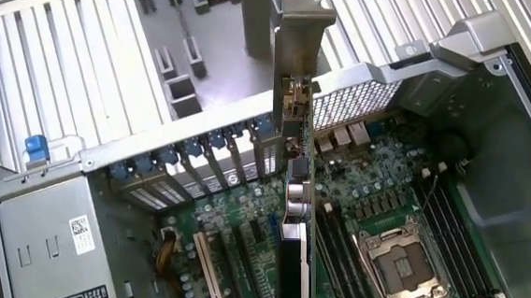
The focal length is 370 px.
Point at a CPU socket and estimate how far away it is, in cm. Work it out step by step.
Position in the image: (401, 267)
Edges: (372, 281), (435, 255)
Apparent size = √((435 − 372)² + (281 − 255)²) = 68 px
Actual size ≈ 7.5 cm
Distance = focal length × actual size / apparent size = 370 × 7.5 / 68 = 40.8 cm
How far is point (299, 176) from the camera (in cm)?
15.9
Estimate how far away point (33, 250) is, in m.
0.253
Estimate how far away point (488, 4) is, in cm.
48.5
